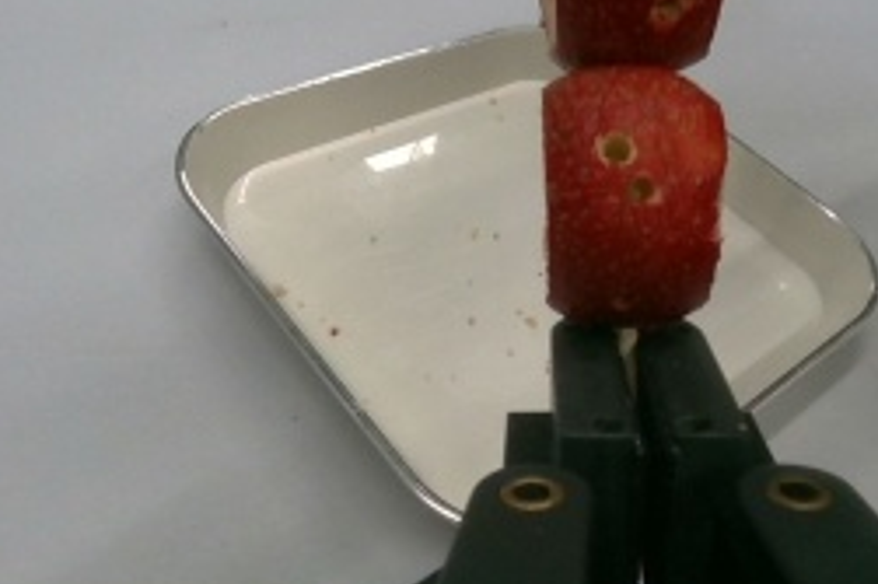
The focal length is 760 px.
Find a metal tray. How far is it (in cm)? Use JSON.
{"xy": [358, 180], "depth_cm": 22.0}
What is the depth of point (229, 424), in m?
0.166
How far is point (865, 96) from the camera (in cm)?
31.4
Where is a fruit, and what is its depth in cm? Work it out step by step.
Location: (631, 120)
Endpoints: (634, 68), (634, 323)
Size in pixels = 323 − 68 = 255 px
Real size ≈ 3.1 cm
Distance from the camera = focal length × real size ÷ size in pixels = 760 × 3.1 ÷ 255 = 9.2 cm
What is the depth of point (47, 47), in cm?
23.7
